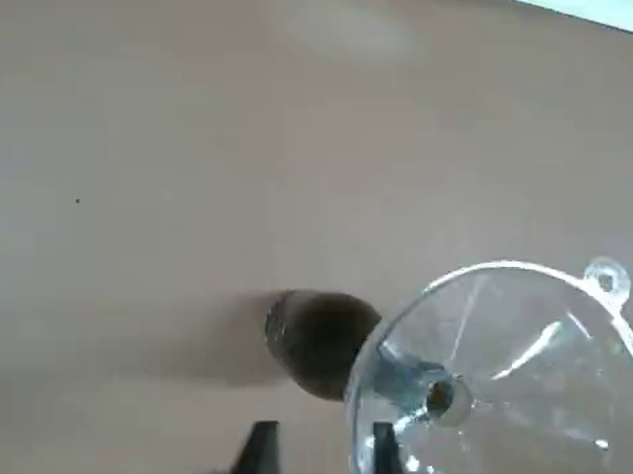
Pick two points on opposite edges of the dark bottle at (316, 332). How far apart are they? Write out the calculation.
Physical size ~ 7.6 cm
Edges: (294, 380), (335, 292)
Apparent size = sqrt((335 - 294)**2 + (380 - 292)**2) = 97 px
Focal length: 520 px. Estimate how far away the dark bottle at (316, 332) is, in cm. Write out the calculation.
Distance = focal length * physical size / apparent size = 520 * 7.6 / 97 = 40.7 cm
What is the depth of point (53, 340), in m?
0.464
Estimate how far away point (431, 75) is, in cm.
56.9
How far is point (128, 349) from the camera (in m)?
0.482
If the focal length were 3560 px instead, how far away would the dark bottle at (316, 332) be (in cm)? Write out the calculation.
Distance = focal length * physical size / apparent size = 3560 * 7.6 / 97 = 278.9 cm
